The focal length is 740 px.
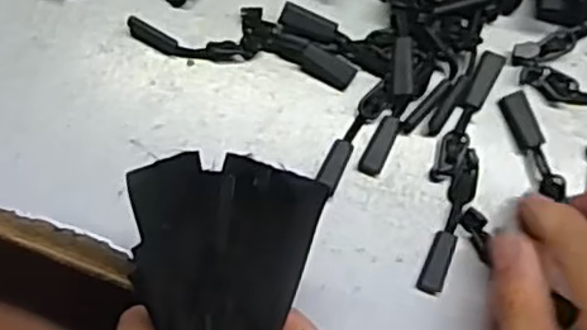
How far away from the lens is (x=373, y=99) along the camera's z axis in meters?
0.325

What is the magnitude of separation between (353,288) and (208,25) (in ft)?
0.418

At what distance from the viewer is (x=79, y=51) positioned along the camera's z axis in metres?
0.324

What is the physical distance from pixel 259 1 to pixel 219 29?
2.1cm

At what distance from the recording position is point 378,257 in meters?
0.315

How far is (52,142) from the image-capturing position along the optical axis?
316 mm

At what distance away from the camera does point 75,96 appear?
32.1 cm

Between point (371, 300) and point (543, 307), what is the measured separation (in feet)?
0.205

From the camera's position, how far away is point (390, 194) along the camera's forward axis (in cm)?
32.1

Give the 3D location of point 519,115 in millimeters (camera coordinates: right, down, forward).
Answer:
(87, -18, 330)

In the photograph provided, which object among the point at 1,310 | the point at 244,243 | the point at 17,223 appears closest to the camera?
the point at 244,243

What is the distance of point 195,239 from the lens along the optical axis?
237 millimetres

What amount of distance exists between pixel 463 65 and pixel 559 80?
0.037 m

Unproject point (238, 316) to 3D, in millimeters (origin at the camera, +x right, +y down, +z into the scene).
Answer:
(-19, 52, 251)

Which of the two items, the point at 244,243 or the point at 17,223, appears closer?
the point at 244,243

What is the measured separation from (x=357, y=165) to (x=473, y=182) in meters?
0.045

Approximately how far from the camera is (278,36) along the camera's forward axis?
0.328m

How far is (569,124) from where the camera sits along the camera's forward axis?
13.10 inches

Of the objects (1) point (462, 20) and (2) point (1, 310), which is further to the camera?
(2) point (1, 310)

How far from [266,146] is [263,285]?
0.281ft

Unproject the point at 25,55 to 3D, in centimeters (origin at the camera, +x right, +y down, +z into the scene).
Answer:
(-11.9, -5.0, 32.2)

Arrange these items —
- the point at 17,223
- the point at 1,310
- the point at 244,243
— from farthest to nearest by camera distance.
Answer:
the point at 1,310, the point at 17,223, the point at 244,243
